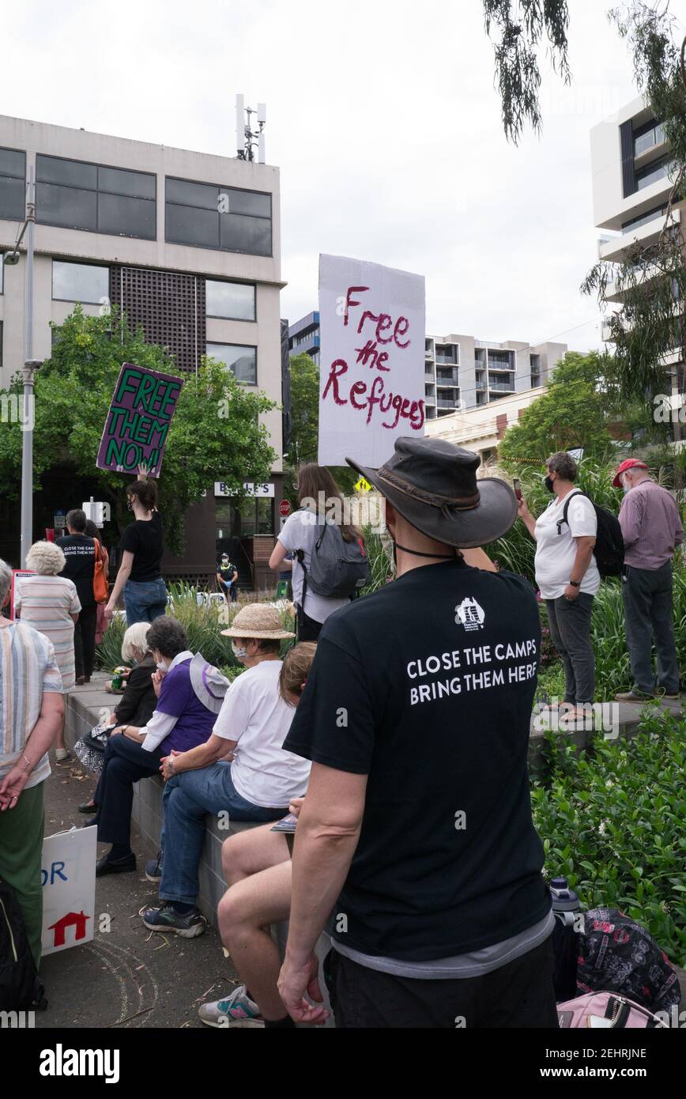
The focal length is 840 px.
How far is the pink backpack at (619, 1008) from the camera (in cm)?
212.3
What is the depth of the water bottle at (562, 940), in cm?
234.0
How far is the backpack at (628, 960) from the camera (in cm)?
239.3
